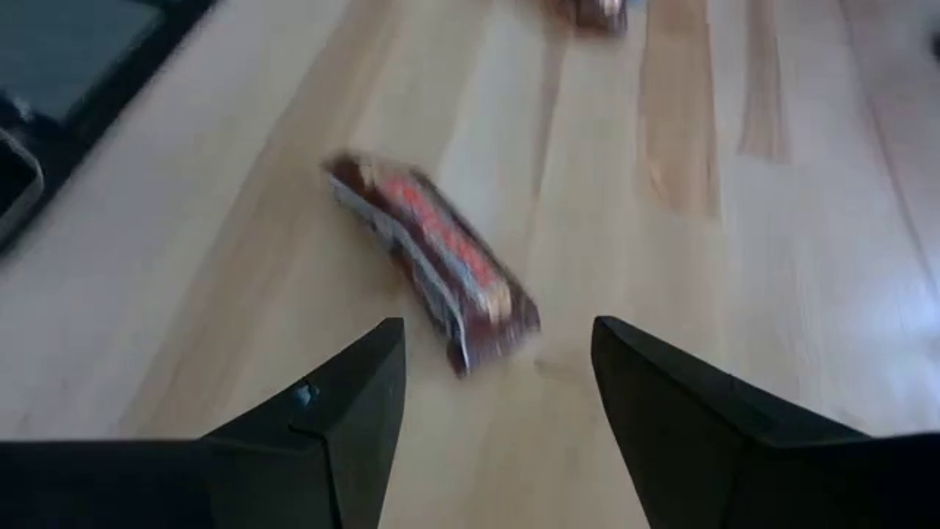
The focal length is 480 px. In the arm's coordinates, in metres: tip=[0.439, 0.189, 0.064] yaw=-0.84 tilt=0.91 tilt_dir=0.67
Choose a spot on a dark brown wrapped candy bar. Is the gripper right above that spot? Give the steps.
Dark brown wrapped candy bar: pixel (434, 265)
Spot straight below the gripper: (482, 416)
Error right in the picture ~ -0.019 m
Error up in the picture ~ 0.044 m
Picture right, in the arm's axes = (cos(yaw), sin(yaw)) = (cos(-0.84), sin(-0.84)) = (0.667, -0.745)
Picture up, in the arm's axes = (-sin(yaw), cos(yaw)) = (0.745, 0.667)
Move = error right * picture right + error up * picture up = -0.019 * (0.667, -0.745) + 0.044 * (0.745, 0.667) = (0.020, 0.044) m
Goal = tip + move = (0.439, 0.189) + (0.020, 0.044) = (0.459, 0.233) m
Length of the move = sqrt(0.020**2 + 0.044**2) = 0.048 m
Lined up (within 0.02 m)? 0.048 >= 0.02, so no
